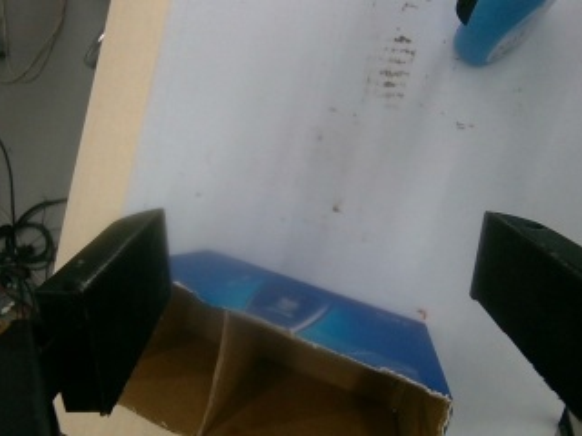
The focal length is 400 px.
### Tell me if the box at (324, 335) is beyond 17 inches from the camera.
no

### What's the camera depth reading for point (324, 153)? Use a full sentence.
Judging by eye, point (324, 153) is 16.2 inches from the camera.

### Measure point (31, 264) to point (153, 42), straight line. Use a full sentence.
The distance from point (31, 264) to point (153, 42) is 45.1 inches.

